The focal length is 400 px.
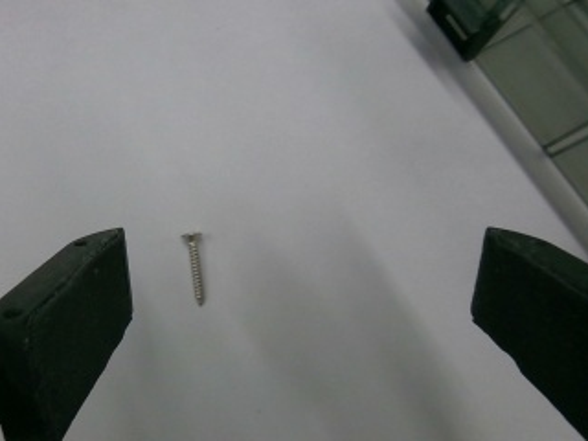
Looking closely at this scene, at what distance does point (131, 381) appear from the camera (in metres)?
0.125

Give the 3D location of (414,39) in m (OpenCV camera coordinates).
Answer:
(0.048, -0.072, 0.163)

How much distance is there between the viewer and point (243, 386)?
128 millimetres

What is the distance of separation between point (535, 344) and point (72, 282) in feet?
0.283

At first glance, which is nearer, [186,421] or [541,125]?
[186,421]

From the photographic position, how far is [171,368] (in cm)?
12.7

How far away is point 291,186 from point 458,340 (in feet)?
0.254

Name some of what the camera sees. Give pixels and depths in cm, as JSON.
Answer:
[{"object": "box", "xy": [577, 101], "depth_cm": 13.2}, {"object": "single small screw", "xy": [195, 269], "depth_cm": 13.4}]

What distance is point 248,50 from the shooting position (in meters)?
0.155

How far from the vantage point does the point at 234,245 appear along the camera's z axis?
138mm

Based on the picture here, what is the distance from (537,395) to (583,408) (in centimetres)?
8.0

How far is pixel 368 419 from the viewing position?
130 mm

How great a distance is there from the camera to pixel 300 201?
0.144 m

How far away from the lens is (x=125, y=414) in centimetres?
12.3

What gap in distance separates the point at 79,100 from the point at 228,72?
0.057 meters

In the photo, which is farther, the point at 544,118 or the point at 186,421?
the point at 544,118

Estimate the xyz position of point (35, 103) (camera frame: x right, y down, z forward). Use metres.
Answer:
(-0.097, -0.044, 0.143)

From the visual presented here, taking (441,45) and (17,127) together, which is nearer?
(17,127)
